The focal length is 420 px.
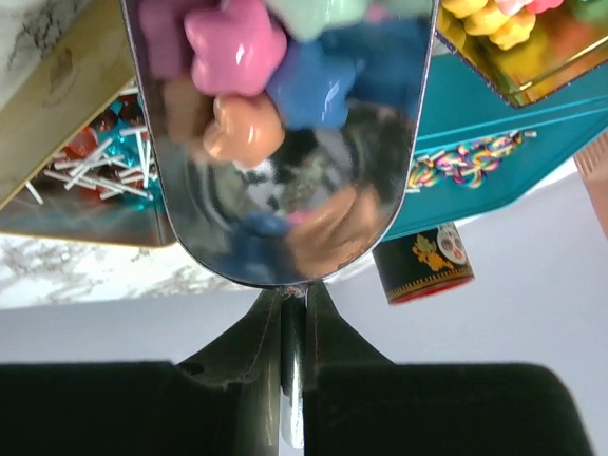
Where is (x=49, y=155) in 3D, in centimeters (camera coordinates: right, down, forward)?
(-10.4, -2.9, 17.0)

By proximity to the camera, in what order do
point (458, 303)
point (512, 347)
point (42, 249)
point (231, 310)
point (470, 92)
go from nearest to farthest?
point (470, 92) → point (42, 249) → point (512, 347) → point (458, 303) → point (231, 310)

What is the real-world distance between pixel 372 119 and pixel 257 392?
2.62 inches

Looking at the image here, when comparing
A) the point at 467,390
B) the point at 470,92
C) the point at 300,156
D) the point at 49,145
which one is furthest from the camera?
the point at 470,92

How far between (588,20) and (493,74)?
5.4 centimetres

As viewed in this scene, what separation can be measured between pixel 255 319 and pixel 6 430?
2.85 inches

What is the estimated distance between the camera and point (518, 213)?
2.117ft

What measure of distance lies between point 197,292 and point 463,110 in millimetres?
530

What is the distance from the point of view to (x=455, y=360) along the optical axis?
0.702 m

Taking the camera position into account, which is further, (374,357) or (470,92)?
(470,92)

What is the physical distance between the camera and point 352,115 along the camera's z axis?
0.320 feet

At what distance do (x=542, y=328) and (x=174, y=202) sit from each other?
662 mm

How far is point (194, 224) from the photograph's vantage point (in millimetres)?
102

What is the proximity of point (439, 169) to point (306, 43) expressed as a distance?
0.344 metres

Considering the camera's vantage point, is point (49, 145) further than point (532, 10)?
No

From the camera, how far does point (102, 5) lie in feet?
0.530

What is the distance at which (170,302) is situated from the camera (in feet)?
2.254

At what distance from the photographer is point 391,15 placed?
0.268ft

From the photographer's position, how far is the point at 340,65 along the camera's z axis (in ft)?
0.298

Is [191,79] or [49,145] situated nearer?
[191,79]

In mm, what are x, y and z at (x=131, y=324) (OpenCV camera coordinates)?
(-263, 147, 635)

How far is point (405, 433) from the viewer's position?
3.0 cm

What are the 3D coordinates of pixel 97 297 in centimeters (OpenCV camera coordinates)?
(-27.0, 9.0, 54.5)
